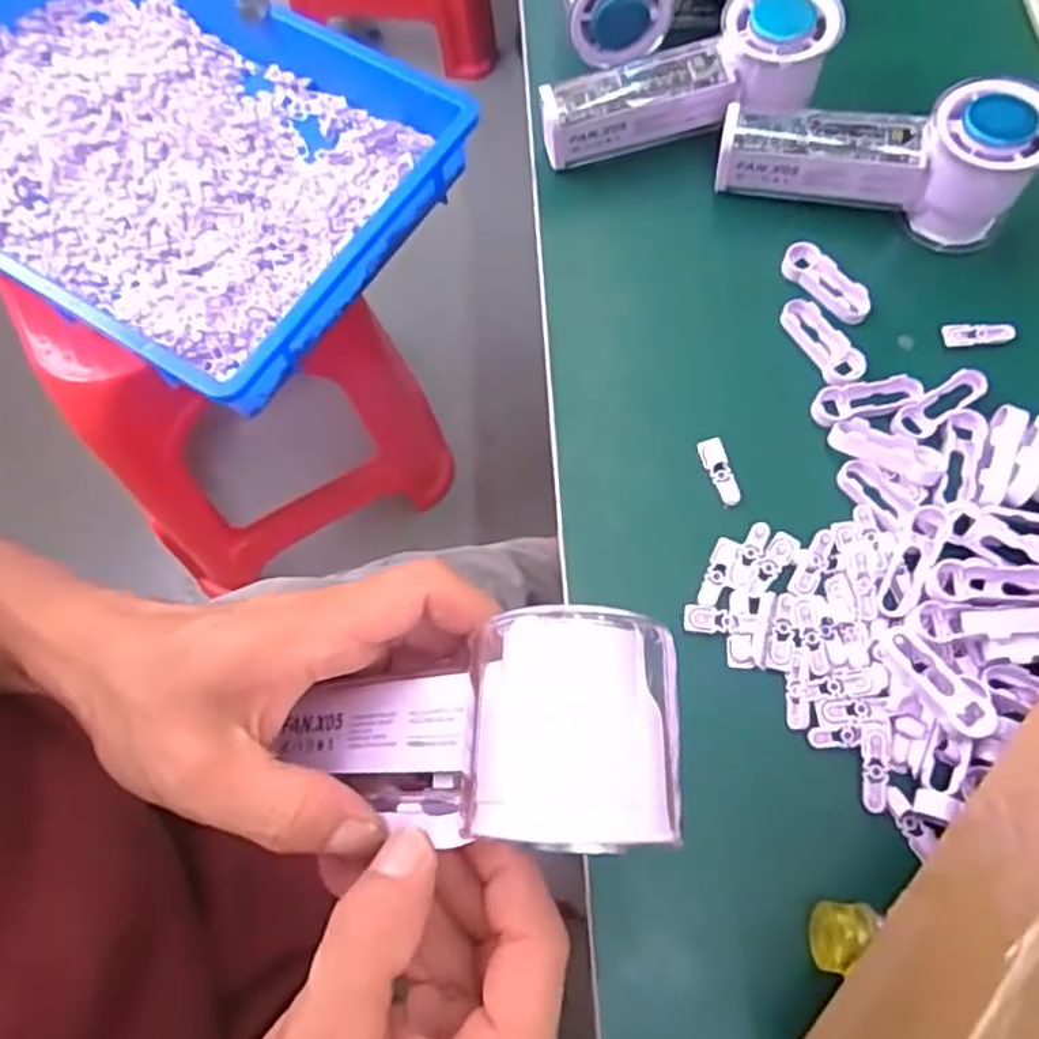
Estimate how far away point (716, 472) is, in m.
0.367
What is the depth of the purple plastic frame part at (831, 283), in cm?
40.4
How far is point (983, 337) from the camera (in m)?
0.391
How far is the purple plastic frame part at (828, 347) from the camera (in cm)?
39.3
